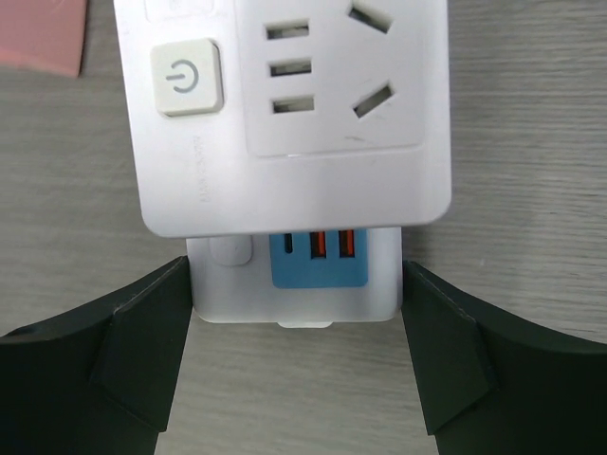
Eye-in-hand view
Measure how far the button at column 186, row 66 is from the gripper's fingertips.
0.086 meters

